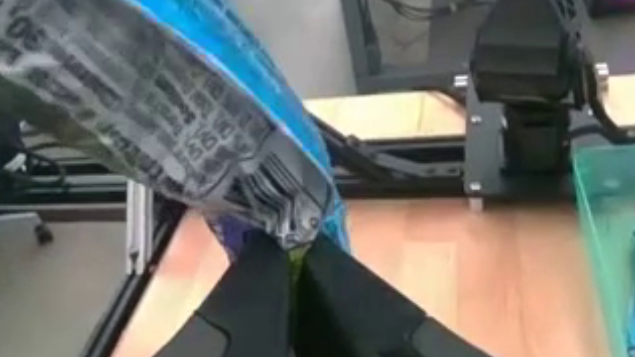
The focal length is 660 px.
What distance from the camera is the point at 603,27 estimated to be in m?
2.608

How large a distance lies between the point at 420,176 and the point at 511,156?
82mm

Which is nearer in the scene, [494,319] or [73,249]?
[494,319]

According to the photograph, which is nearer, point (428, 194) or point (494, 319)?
point (494, 319)

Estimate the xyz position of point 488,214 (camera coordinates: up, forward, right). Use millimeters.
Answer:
(-32, 612, 151)

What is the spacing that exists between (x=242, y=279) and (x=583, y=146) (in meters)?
0.562

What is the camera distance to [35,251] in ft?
6.804

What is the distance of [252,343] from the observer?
0.218 ft

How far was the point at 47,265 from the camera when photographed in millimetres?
2002

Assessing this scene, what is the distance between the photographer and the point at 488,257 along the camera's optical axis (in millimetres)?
572

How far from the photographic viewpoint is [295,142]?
0.099m

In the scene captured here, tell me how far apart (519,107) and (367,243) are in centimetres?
17.7

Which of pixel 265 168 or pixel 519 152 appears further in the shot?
pixel 519 152

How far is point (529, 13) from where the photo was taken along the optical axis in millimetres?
519

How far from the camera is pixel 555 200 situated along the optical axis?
0.607 metres

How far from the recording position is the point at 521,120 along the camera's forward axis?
589mm

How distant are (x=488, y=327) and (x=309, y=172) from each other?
447 millimetres

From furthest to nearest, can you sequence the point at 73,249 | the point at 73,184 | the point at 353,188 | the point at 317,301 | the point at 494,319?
1. the point at 73,249
2. the point at 73,184
3. the point at 353,188
4. the point at 494,319
5. the point at 317,301

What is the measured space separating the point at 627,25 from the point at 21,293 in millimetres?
2359

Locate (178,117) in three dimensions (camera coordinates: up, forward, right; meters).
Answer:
(0.009, 0.091, -0.020)

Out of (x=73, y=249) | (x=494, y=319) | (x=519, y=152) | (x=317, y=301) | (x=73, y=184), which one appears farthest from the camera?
(x=73, y=249)

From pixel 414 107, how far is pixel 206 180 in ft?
2.257

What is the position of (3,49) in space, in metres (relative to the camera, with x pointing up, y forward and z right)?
(0.016, 0.078, -0.040)
